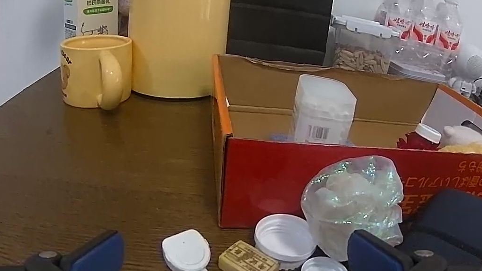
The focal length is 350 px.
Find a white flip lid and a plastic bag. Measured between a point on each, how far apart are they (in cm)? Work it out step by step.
White flip lid: pixel (185, 251), depth: about 20.0 cm
Plastic bag: pixel (355, 194), depth: about 18.4 cm
Difference across the image: about 10.2 cm
Depth difference = 20.0 - 18.4 = 1.6 cm
Distance = sqrt(difference across the image^2 + depth difference^2) = sqrt(10.2^2 + 1.6^2) = 10.3 cm
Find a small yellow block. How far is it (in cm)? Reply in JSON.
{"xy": [242, 262], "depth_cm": 19.9}
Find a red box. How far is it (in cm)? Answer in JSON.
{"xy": [263, 174], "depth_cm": 22.1}
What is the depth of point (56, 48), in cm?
67.2
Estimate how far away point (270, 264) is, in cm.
19.8
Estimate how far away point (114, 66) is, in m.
0.364
